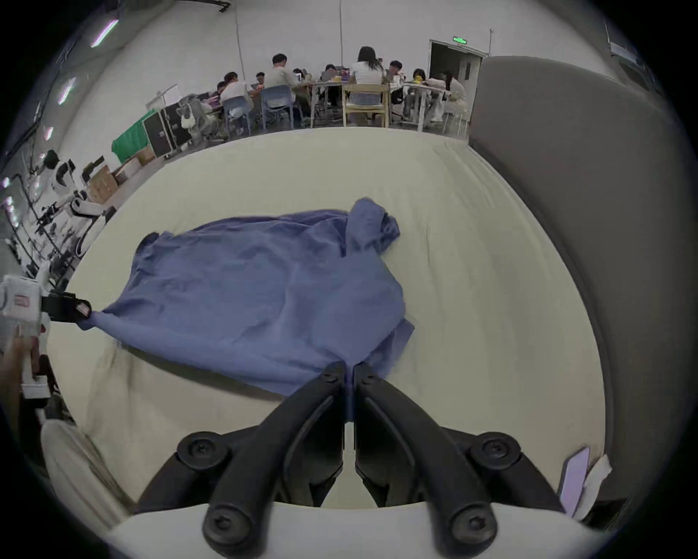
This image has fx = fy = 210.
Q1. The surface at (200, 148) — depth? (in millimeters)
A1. 2943 mm.

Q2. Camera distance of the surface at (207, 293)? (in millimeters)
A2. 221 mm.

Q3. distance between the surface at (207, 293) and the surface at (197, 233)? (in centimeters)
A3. 26.1 cm.

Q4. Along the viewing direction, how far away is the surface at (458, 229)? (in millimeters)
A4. 381 mm.

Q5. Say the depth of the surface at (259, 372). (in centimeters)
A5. 15.7 cm.

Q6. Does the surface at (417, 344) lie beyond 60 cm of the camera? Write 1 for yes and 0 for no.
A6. 0

